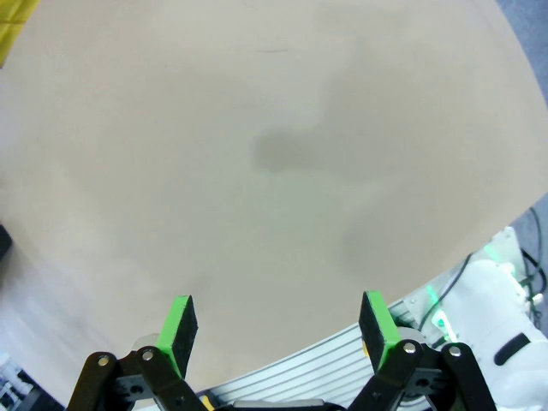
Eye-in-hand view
Q: I need the actual distance from the surface at (128,321) to the surface at (288,219), not the on-screen one.
A: 300 mm.
Q: So how far away from us is the surface at (338,100) in this picture?
A: 278 mm.
Q: What's the z-distance of the surface at (49,208) from the camera?
A: 356 mm.
Q: the camera and the surface at (360,146) less than 600 mm apart?
A: Yes.
Q: Estimate the extra distance from the camera to the surface at (128,321) compared with the surface at (380,155).
A: 125 mm.
